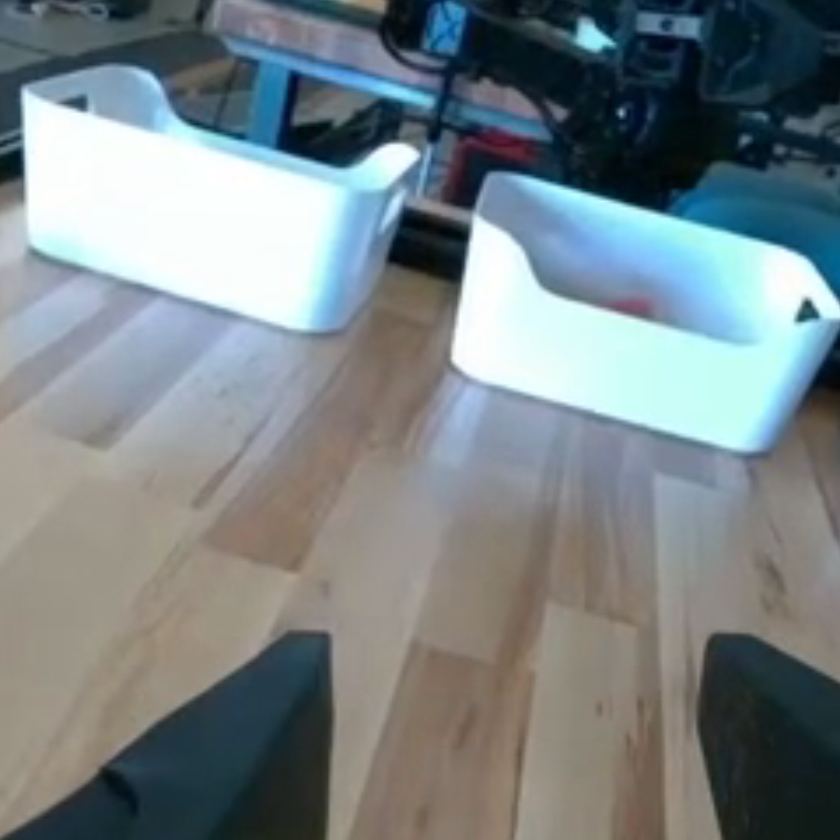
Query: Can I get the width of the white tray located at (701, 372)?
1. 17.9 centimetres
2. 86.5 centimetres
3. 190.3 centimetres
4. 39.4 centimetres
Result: 1
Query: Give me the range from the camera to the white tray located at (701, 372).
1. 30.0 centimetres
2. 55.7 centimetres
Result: 2
